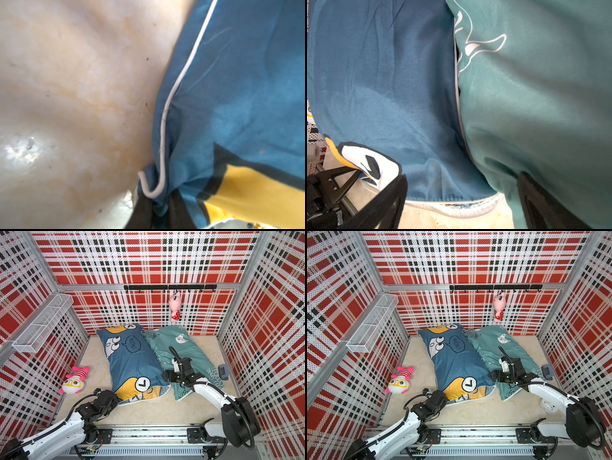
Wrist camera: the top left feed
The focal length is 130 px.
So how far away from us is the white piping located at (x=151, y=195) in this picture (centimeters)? I'd estimate 7.5 cm.
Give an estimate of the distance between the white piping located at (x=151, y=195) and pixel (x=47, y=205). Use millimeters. Roughly 66 mm.
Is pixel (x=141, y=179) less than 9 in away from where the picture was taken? Yes
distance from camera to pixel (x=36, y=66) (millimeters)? Depth: 73 mm.
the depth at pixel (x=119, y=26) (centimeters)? About 8.8 cm.
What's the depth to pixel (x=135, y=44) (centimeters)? Approximately 9.3 cm.
